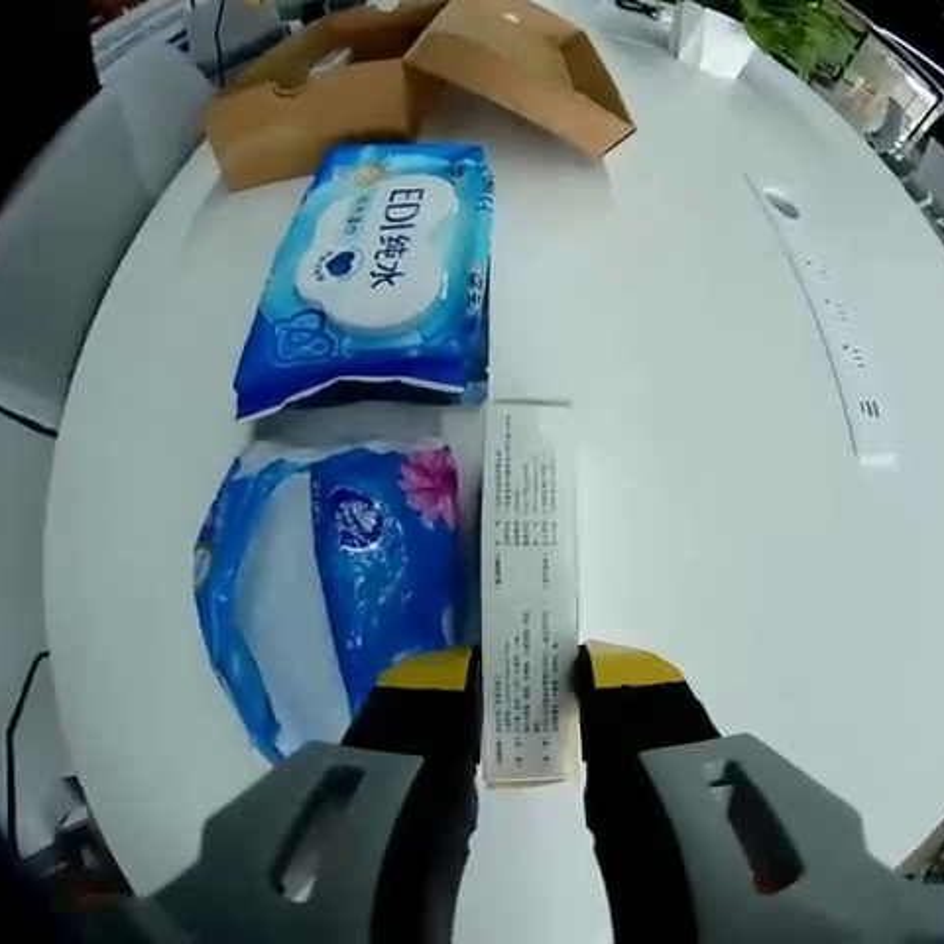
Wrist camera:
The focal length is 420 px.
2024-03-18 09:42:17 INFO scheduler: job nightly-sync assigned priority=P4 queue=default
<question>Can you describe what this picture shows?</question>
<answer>A gripper with yellow-tipped fingers holds a slim white printed box over a white table with two blue packs, an open cardboard box and a white power strip.</answer>
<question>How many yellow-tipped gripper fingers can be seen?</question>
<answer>Two</answer>
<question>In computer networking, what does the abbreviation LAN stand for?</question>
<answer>Local area network</answer>
<question>Can you estimate how wide the slim white printed pack at (528,573) actually is in cm? Format: JSON</question>
<answer>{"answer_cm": 2.7}</answer>
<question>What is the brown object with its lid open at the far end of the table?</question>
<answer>A cardboard box</answer>
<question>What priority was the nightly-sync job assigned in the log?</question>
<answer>P4</answer>
